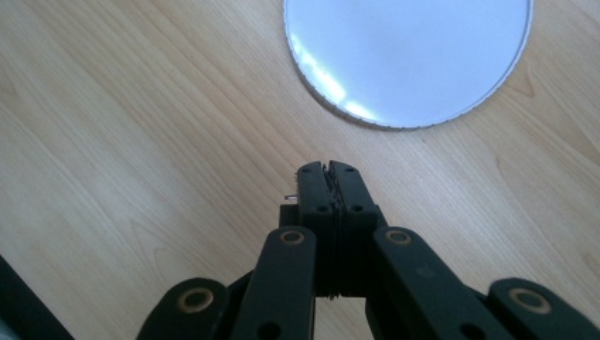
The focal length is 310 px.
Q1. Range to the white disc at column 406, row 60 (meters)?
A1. Approximately 0.213 meters

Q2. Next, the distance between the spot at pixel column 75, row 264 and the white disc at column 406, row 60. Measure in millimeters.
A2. Approximately 295 millimeters

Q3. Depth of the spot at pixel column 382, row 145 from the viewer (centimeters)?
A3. Approximately 22.6 centimeters

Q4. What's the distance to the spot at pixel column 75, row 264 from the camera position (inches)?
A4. Approximately 9.5 inches

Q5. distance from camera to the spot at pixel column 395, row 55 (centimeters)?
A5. Approximately 21.3 centimeters

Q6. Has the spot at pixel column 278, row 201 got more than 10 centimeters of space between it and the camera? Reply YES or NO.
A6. YES

